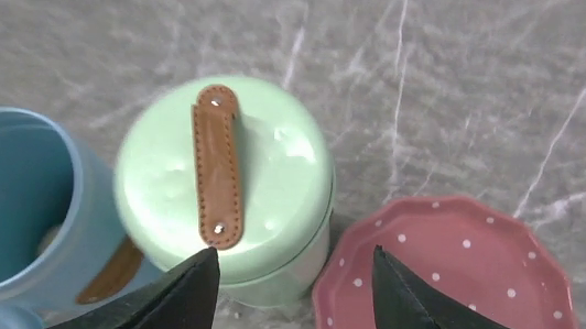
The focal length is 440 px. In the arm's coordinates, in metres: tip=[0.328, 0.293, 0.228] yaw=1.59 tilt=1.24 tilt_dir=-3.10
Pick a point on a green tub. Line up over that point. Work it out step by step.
Green tub: at (221, 193)
Going straight down, the gripper lands at: (323, 319)
Error right in the image ≈ -0.035 m
Error up in the image ≈ 0.039 m
Image right, in the arm's axes = (cos(yaw), sin(yaw)) = (cos(1.59), sin(1.59)) = (-0.019, 1.000)
Image up, in the arm's axes = (-sin(yaw), cos(yaw)) = (-1.000, -0.019)
Move = error right * image right + error up * image up = -0.035 * (-0.019, 1.000) + 0.039 * (-1.000, -0.019) = (-0.038, -0.036) m
New position = tip + move = (0.328, 0.293) + (-0.038, -0.036) = (0.290, 0.257) m
Length of the move = sqrt((-0.038)^2 + (-0.036)^2) = 0.052 m
Lined up to begin with (within 0.02 m)? 0.052 >= 0.02, so no
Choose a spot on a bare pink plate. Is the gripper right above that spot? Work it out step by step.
Bare pink plate: at (465, 276)
Going straight down, the gripper lands at: (323, 319)
Error right in the image ≈ 0.113 m
Error up in the image ≈ 0.034 m
Image right, in the arm's axes = (cos(yaw), sin(yaw)) = (cos(1.59), sin(1.59)) = (-0.019, 1.000)
Image up, in the arm's axes = (-sin(yaw), cos(yaw)) = (-1.000, -0.019)
Move = error right * image right + error up * image up = 0.113 * (-0.019, 1.000) + 0.034 * (-1.000, -0.019) = (-0.036, 0.112) m
New position = tip + move = (0.328, 0.293) + (-0.036, 0.112) = (0.292, 0.405) m
Length of the move = sqrt((-0.036)^2 + 0.112^2) = 0.118 m
Lined up (within 0.02 m)? 0.118 >= 0.02, so no
